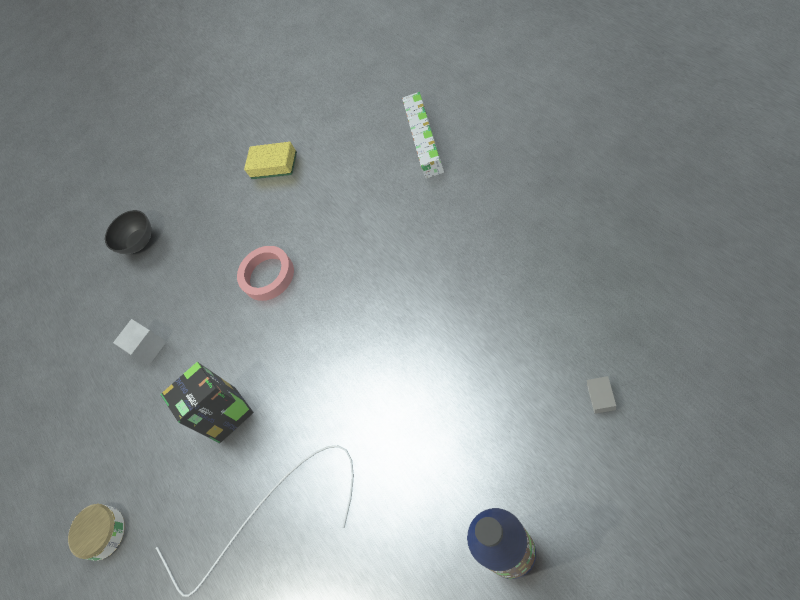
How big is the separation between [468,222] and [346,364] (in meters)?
0.33

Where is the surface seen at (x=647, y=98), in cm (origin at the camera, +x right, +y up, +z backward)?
(44.9, 36.6, -116.2)

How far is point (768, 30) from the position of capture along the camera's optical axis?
1157mm

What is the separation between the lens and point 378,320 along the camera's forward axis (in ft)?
3.63

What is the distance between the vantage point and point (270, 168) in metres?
1.30

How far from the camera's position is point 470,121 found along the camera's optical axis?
1.25 m

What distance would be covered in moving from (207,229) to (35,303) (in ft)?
1.34

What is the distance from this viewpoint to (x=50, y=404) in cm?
121.9

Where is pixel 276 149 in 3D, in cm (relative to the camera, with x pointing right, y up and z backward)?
(-25.4, 31.0, -131.7)

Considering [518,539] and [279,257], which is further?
[279,257]

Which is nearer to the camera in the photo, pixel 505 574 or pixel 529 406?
pixel 505 574

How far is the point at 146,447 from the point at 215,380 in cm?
21.7

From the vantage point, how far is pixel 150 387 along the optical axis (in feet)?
3.85

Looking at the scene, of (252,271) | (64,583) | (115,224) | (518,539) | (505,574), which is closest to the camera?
(518,539)

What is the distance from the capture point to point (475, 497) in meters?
0.93

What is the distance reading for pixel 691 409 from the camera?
2.953 feet

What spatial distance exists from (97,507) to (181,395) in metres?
0.25
